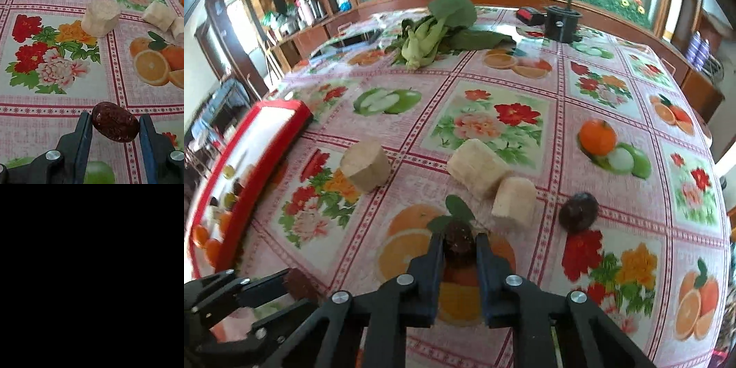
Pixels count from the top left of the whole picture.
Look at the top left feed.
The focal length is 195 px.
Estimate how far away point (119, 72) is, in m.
0.188
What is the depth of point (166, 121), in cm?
17.3
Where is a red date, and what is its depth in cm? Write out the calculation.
Position in the image: (114, 122)
Opposite edges: (92, 109), (136, 135)
Span in pixels = √((136 − 92)² + (135 − 109)²) = 51 px
True span ≈ 3.2 cm
Depth = focal length × true span / span in pixels = 195 × 3.2 / 51 = 12.2 cm
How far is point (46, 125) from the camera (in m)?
0.138
